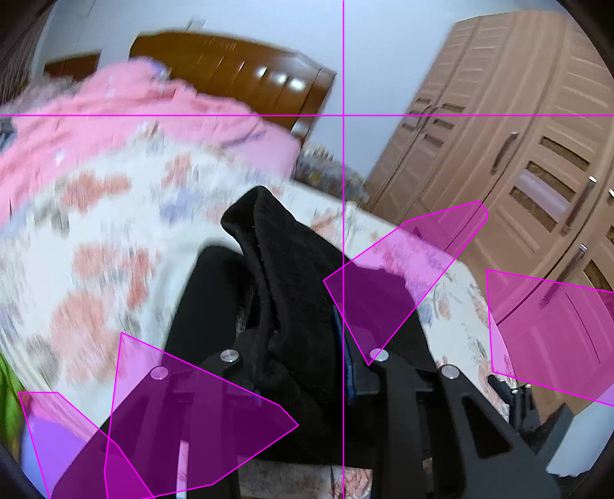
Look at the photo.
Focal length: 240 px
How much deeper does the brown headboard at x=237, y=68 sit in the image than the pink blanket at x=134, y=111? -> ~0.57 m
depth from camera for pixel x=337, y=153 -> ~1.74 m
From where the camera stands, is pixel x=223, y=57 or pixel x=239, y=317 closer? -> pixel x=239, y=317
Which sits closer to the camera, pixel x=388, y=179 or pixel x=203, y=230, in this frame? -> pixel x=203, y=230
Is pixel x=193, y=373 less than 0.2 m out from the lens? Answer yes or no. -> yes
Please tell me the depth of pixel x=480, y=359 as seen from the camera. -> ~0.37 m
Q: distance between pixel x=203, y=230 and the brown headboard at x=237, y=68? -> ~1.56 m
